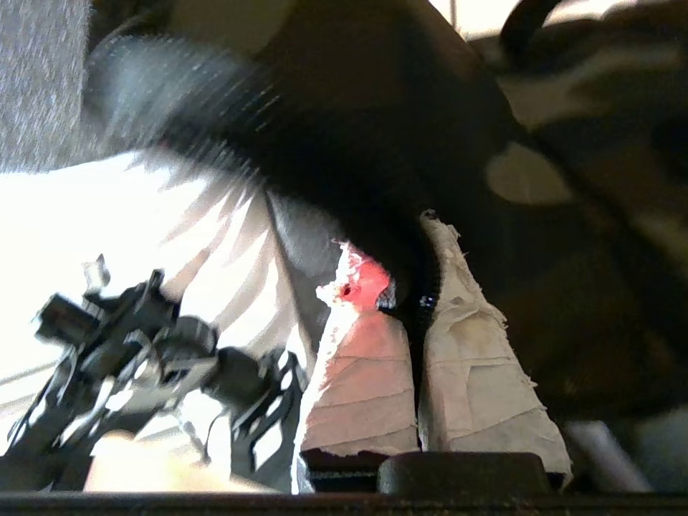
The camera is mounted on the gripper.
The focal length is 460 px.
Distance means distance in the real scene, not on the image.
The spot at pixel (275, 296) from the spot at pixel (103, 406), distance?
255 millimeters.

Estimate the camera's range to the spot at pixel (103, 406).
548 millimeters.

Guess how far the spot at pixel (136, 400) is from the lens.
550 millimeters.

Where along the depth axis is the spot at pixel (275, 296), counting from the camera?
686 millimeters.

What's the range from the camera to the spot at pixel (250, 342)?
651 millimeters.

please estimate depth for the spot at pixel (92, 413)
547 millimeters.

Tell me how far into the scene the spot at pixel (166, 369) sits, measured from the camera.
540 millimeters.

